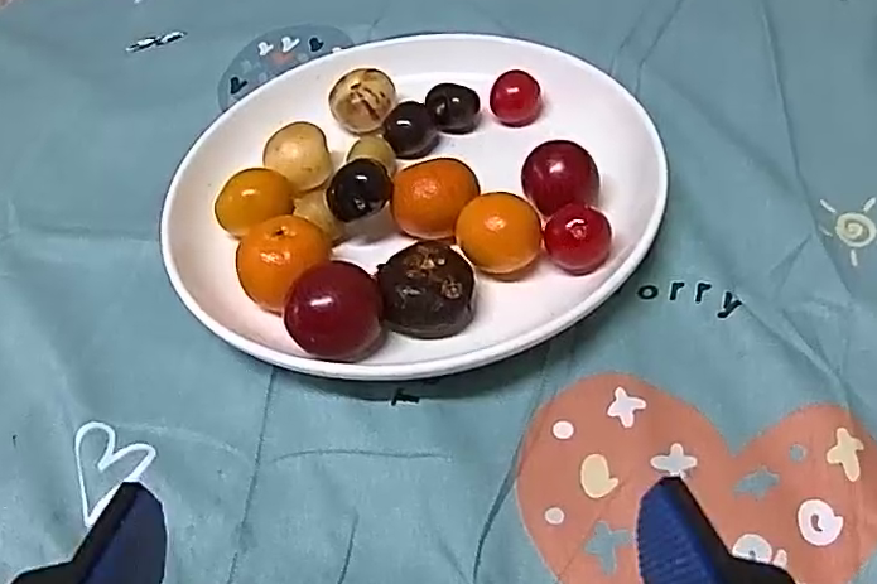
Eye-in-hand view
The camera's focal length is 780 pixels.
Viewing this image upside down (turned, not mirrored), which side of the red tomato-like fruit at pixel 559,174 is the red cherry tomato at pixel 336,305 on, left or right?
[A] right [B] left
[A]
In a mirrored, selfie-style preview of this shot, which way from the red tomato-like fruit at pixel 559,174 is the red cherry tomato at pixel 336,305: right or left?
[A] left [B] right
[B]
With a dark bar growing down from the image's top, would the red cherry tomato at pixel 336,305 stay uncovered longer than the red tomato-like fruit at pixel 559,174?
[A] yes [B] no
[A]
